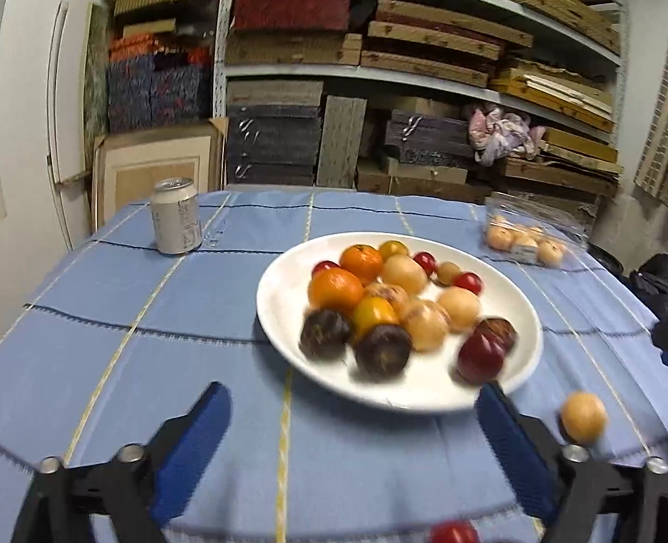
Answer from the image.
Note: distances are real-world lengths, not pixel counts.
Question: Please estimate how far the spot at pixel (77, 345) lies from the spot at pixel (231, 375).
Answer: 0.164 m

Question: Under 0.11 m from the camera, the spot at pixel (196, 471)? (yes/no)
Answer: yes

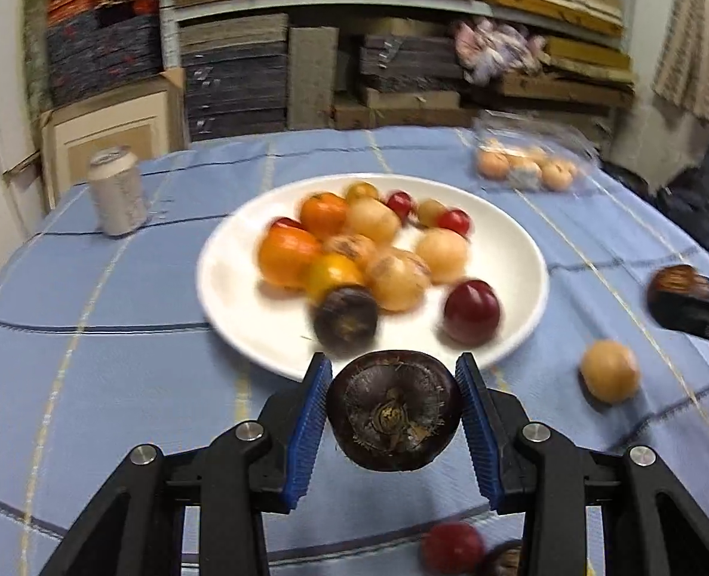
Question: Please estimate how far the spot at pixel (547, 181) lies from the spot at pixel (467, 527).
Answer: 0.438 m

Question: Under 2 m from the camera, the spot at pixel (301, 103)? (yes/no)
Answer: yes

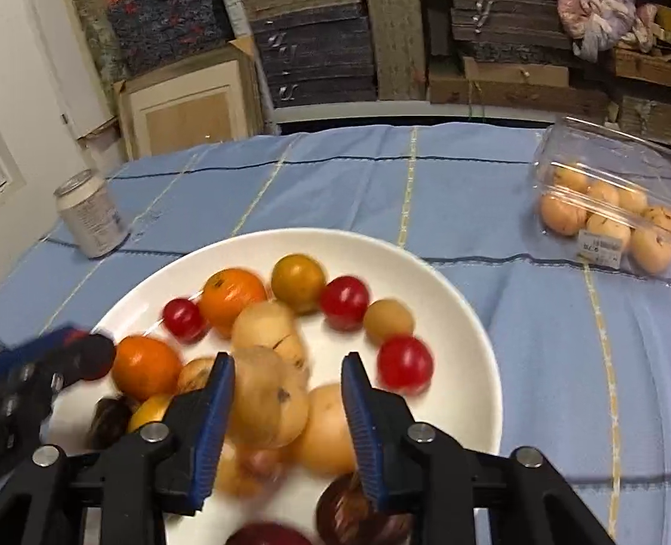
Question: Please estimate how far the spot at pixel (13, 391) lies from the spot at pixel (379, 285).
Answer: 0.203 m

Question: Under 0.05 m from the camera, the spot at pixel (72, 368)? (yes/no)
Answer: no

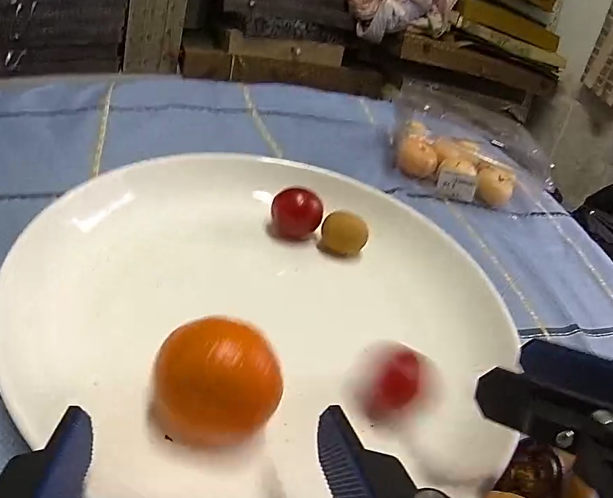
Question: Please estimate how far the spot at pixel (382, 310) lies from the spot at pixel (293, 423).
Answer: 0.096 m

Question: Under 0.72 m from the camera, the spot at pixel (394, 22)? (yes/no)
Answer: no

